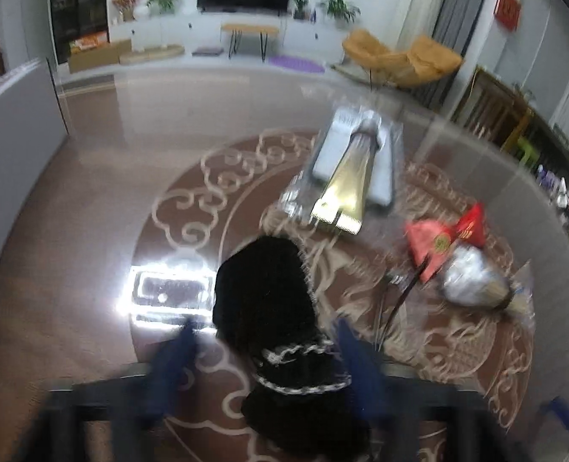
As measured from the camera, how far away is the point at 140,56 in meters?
1.847

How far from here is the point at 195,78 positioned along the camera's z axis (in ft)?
0.968

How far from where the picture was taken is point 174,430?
0.263ft

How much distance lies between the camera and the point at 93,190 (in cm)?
15.1

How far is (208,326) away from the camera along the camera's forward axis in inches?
4.48

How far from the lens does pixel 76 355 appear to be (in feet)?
0.284

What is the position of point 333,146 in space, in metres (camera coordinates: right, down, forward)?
(0.042, -0.071, 0.209)

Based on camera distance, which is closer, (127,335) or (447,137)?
(127,335)

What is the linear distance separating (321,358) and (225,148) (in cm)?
17.3

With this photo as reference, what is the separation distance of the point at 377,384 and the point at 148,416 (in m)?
0.068

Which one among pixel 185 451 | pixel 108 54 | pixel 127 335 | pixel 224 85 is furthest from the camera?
pixel 108 54

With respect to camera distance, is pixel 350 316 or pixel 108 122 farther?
pixel 108 122

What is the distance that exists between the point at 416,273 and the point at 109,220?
0.199 meters

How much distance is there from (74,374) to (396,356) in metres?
0.168

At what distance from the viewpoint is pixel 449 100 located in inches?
77.84

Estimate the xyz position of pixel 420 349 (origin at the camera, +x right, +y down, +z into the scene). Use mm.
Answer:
(81, 66, 126)

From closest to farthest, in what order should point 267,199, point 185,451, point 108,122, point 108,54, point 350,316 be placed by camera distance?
1. point 185,451
2. point 350,316
3. point 267,199
4. point 108,122
5. point 108,54

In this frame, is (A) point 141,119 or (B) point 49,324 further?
(A) point 141,119

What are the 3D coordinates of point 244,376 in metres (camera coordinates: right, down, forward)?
(-0.017, 0.065, 0.103)

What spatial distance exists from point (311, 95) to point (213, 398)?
1.091 ft

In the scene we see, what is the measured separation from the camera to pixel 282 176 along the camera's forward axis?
0.190m

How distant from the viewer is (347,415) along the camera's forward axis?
7.4 cm
